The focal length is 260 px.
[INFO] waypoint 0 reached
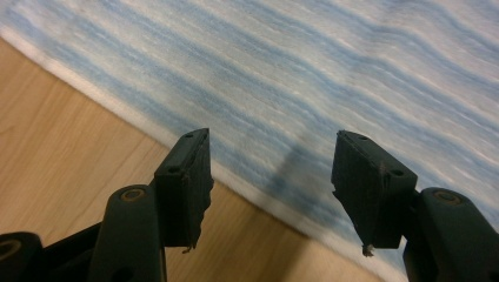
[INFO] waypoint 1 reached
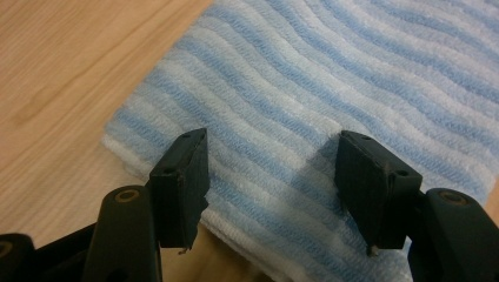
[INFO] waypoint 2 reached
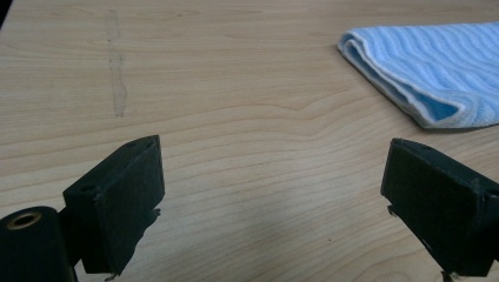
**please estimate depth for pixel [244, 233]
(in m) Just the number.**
0.124

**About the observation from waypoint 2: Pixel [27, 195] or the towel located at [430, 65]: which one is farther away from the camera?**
towel located at [430, 65]

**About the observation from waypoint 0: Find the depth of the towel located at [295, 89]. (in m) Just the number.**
0.135

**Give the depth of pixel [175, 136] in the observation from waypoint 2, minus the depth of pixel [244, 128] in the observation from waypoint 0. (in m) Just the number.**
0.021

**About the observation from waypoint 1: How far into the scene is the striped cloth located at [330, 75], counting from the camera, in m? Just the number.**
0.112

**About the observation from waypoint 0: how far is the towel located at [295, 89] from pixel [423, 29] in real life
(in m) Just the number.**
0.074

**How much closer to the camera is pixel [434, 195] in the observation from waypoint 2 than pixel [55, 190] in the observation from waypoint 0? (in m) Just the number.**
0.066

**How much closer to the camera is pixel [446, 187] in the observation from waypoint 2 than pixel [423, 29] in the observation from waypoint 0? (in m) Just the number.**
0.066

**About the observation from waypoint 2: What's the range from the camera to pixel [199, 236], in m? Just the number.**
0.119

